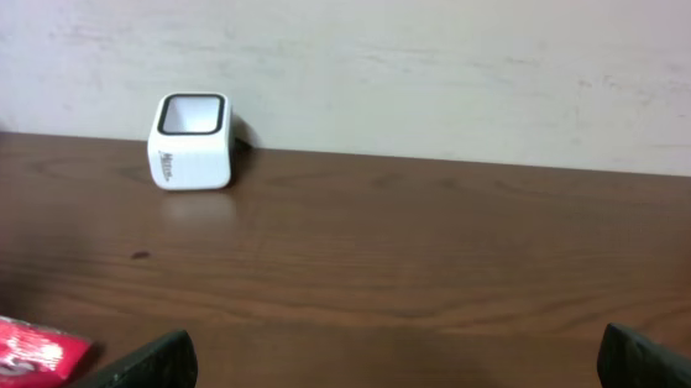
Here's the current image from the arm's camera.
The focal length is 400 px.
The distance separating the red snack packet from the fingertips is twenty-eight centimetres.
